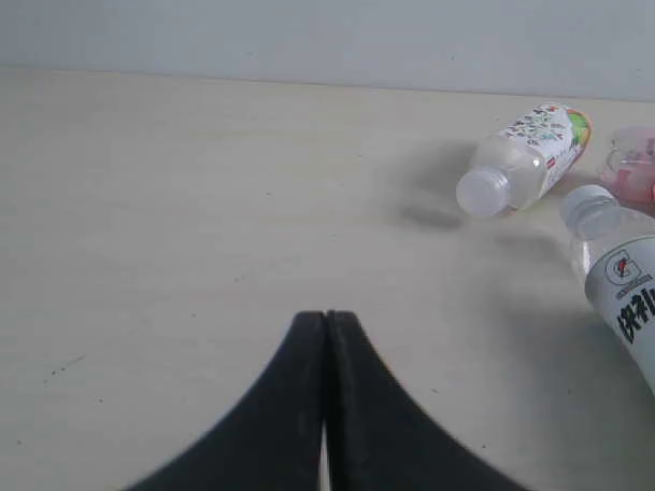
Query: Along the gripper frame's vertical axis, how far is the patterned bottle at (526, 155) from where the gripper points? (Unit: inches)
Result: 1.7 inches down
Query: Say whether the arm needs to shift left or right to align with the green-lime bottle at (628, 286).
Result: right
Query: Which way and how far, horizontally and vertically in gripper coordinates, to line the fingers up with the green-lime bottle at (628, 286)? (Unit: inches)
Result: 7.2 inches to the right, 3.5 inches down
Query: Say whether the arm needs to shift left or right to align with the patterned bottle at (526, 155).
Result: right
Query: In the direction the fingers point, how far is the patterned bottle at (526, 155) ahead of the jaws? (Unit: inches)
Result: about 13.1 inches
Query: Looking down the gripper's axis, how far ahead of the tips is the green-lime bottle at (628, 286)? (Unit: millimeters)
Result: about 189 millimeters
